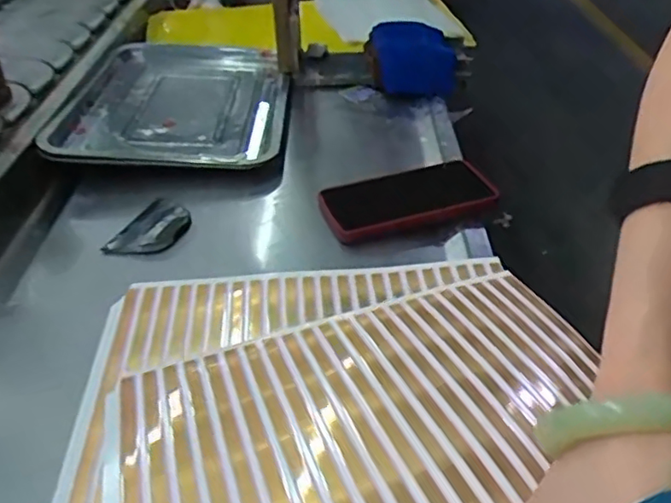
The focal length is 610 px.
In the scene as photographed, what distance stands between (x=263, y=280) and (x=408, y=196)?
20.8cm

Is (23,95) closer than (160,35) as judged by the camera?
Yes

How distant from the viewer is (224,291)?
20.27 inches

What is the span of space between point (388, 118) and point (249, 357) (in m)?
0.44

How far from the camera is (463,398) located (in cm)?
39.3

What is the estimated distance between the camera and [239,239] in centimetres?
63.9

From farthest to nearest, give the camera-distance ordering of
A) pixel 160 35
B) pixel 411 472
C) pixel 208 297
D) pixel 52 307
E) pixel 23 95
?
pixel 160 35
pixel 23 95
pixel 52 307
pixel 208 297
pixel 411 472

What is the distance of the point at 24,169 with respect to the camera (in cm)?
61.4

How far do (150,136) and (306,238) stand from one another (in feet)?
0.72

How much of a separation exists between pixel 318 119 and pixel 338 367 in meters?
0.42

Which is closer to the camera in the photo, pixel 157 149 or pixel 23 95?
pixel 157 149

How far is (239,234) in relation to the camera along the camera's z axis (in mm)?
639

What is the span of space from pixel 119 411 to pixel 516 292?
321mm

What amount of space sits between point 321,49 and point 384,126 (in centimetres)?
23.5

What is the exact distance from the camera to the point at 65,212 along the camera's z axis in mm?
617

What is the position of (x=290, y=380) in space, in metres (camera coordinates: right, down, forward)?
(-0.031, 0.089, 0.421)

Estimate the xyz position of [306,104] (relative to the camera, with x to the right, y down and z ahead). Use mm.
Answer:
(-39, -193, 806)

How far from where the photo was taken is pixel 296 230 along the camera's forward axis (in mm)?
656

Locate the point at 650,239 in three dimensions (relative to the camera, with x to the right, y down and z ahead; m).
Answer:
(0.141, -0.005, 0.274)

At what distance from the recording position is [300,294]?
511 millimetres

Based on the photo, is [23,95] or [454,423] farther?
[23,95]

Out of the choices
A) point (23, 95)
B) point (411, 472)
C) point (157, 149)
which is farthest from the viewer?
point (23, 95)

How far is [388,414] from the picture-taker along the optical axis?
38.5 centimetres
